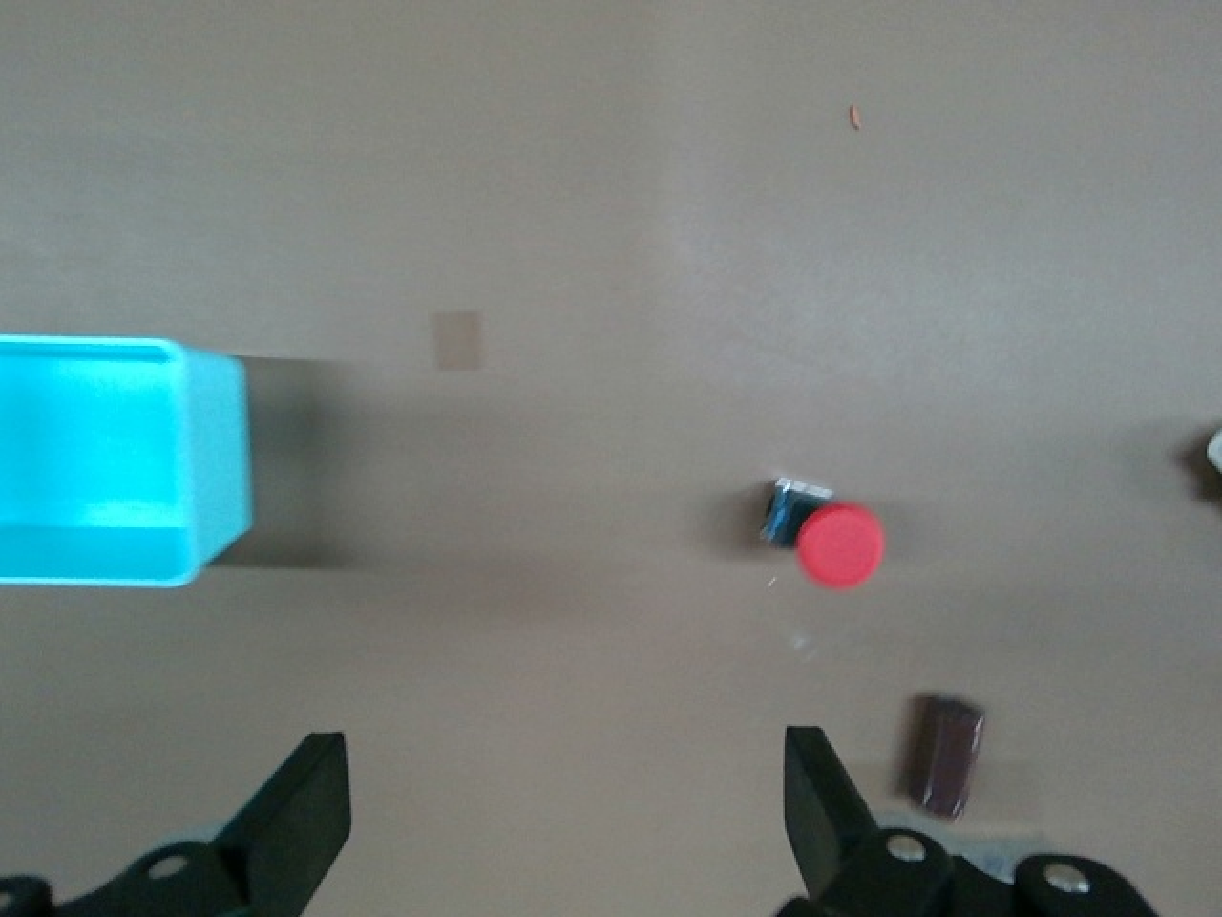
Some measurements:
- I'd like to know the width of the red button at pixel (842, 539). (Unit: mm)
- ~40 mm
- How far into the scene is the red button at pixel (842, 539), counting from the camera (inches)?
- ~13.4 in
